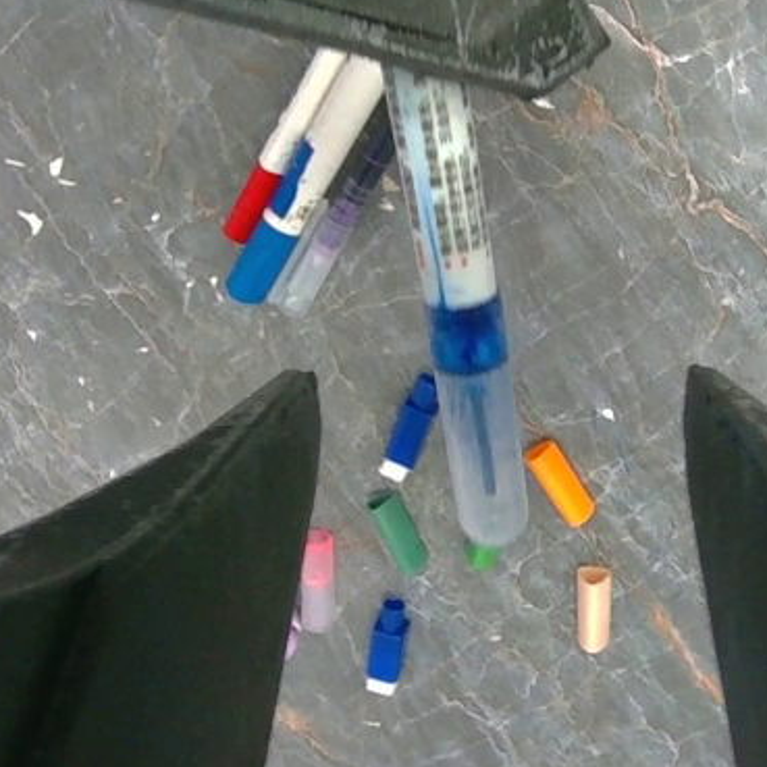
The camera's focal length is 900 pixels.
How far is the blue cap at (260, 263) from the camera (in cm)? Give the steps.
True span ≈ 2.9 cm
Edges: (239, 300), (279, 231)
Apparent span = √((279 - 239)² + (300 - 231)²) = 80 px
Depth = focal length · true span / apparent span = 900 · 2.9 / 80 = 32.6 cm
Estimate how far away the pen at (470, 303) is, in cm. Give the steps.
True span ≈ 1.0 cm
Edges: (427, 311), (499, 299)
Apparent span = √((499 - 427)² + (311 - 299)²) = 73 px
Depth = focal length · true span / apparent span = 900 · 1.0 / 73 = 12.3 cm
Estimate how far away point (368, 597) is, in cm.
35.7
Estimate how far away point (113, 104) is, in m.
0.321
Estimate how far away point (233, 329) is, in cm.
33.5
